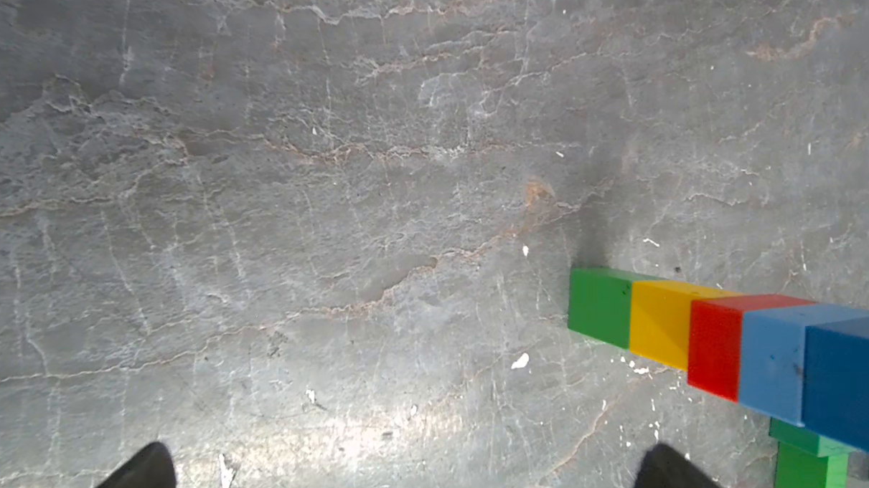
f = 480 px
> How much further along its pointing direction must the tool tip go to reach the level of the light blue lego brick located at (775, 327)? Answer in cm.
6.4
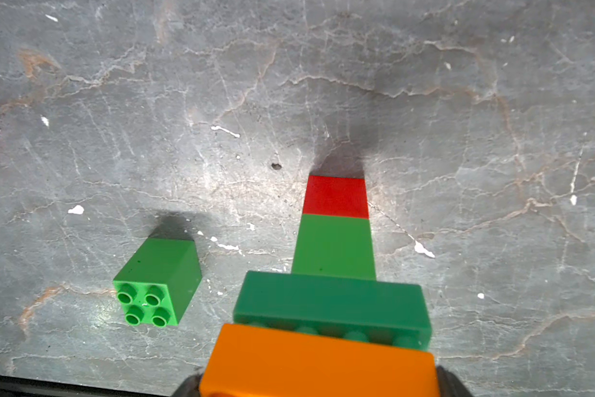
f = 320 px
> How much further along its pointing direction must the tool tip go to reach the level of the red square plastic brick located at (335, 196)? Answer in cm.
8.9
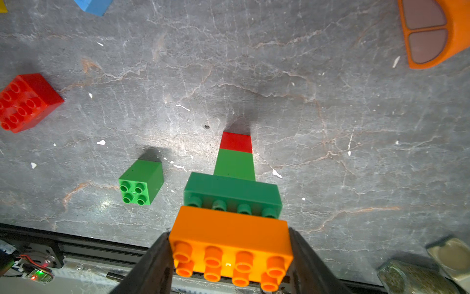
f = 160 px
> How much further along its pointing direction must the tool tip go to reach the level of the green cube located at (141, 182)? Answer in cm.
8.0
